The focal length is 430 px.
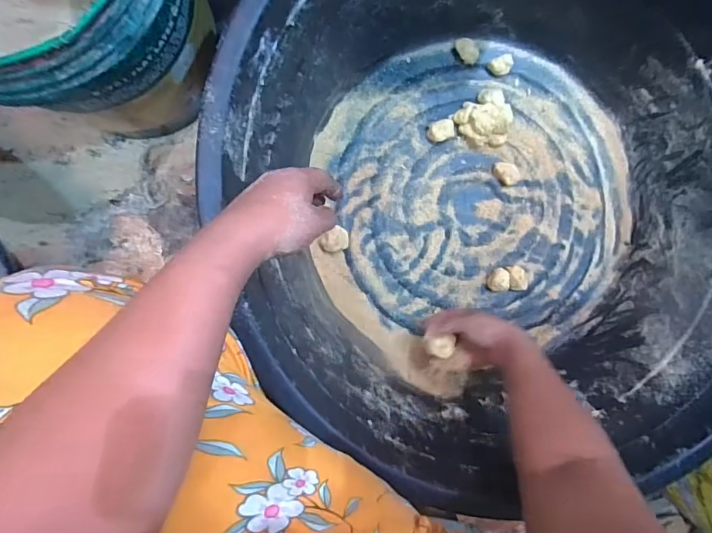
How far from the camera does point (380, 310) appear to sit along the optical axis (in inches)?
27.41

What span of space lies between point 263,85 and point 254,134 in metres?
0.050

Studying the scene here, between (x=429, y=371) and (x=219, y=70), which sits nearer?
(x=219, y=70)

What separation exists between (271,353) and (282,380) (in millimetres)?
29

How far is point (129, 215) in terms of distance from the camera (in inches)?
26.62

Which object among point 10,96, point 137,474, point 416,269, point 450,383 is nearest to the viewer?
point 137,474

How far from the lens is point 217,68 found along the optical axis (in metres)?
0.412

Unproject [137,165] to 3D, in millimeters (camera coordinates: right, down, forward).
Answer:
(-325, -151, 676)

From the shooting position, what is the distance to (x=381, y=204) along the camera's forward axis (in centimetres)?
68.4

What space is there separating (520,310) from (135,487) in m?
0.615

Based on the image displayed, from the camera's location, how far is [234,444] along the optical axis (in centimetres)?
30.4

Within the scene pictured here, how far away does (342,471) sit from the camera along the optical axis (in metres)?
0.362

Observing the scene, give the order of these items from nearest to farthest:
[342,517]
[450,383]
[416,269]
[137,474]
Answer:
[137,474] → [342,517] → [450,383] → [416,269]

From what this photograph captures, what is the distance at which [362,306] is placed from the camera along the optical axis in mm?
694

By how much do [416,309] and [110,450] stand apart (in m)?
0.527

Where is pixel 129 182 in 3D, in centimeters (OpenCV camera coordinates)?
(-33.7, -12.7, 67.7)

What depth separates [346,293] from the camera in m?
0.690

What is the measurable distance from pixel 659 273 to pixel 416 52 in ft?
1.668

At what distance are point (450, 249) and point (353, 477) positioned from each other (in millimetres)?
417

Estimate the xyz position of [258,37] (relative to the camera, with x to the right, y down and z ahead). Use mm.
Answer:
(-91, -217, 419)

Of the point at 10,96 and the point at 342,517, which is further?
the point at 10,96

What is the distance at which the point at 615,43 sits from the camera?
0.609m

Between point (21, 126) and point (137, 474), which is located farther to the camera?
point (21, 126)
